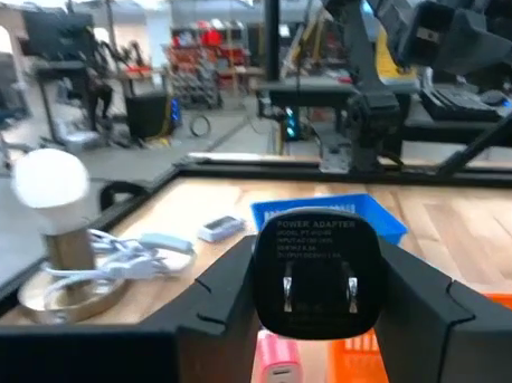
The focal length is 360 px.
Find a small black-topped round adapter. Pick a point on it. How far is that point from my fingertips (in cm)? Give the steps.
Where the fingertips would meet: pixel (315, 249), depth ≈ 11.0 cm
Small black-topped round adapter: pixel (319, 266), depth ≈ 8.2 cm
Forward = object depth - fingertip depth = 8.2 - 11.0 = -2.8 cm
Right of the fingertips ≈ -0.2 cm
Down from the fingertips ≈ -0.1 cm
Distance = √(forward² + right² + down²) = √((-2.8)² + (-0.2)² + (-0.1)²) = 2.8 cm
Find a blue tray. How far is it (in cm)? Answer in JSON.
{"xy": [359, 203], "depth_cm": 46.0}
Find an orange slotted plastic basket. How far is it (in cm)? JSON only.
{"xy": [353, 353], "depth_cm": 27.7}
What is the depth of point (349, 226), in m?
0.08
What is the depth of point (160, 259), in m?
0.41
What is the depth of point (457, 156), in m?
0.64
